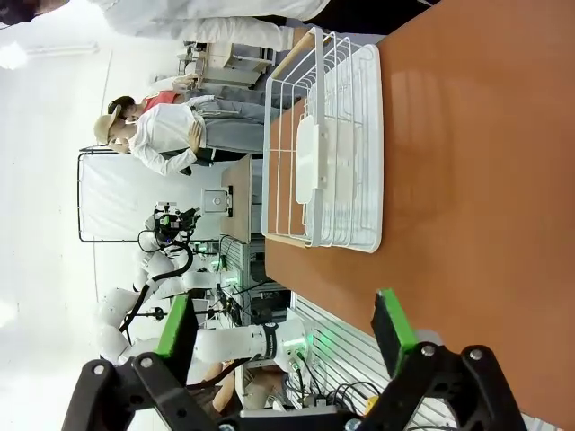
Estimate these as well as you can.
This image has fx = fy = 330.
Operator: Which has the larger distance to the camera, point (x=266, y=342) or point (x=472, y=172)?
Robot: It's point (x=266, y=342).
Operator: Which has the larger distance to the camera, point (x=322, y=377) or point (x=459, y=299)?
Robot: It's point (x=322, y=377).
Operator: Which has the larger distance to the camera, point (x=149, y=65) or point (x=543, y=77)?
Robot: It's point (x=149, y=65).
